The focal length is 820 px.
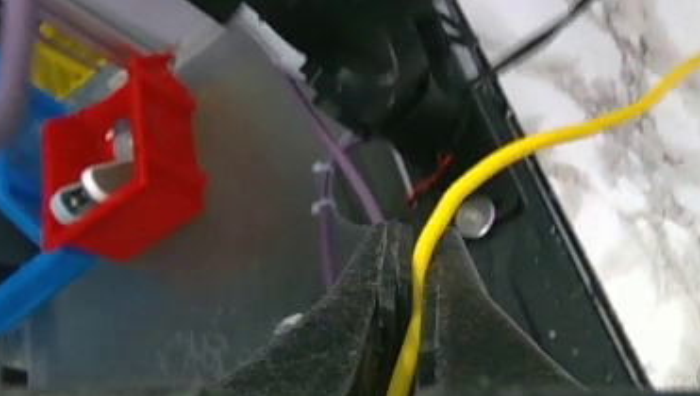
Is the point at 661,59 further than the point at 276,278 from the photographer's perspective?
No

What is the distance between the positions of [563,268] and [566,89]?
130 mm

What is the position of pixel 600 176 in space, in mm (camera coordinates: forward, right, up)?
(518, 163, 14)

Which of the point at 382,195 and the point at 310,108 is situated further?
the point at 310,108

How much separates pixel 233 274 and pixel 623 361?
1.094 feet

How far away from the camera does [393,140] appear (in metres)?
0.579

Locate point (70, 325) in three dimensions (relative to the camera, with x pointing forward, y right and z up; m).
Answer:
(0.789, -0.250, -0.114)

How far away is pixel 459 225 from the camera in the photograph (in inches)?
22.04

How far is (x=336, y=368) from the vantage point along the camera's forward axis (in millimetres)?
85

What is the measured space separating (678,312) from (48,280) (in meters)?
0.559

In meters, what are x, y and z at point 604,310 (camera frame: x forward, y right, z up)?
(0.497, 0.158, -0.070)

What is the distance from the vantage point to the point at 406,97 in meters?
0.518

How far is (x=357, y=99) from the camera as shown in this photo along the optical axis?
19.71 inches

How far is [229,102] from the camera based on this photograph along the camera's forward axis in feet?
2.533

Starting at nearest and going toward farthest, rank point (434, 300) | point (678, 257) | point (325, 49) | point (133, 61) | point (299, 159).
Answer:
point (434, 300), point (325, 49), point (678, 257), point (299, 159), point (133, 61)

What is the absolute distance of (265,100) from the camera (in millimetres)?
744

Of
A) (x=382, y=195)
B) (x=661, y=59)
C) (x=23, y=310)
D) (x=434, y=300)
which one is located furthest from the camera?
(x=23, y=310)

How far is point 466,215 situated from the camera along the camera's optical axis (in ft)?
1.841

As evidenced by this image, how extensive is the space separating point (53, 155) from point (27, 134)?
2.11 inches

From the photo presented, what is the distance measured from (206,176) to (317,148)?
0.418 feet

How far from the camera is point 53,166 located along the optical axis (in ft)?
2.491

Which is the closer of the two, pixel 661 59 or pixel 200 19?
pixel 661 59

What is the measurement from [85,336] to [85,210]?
0.131m
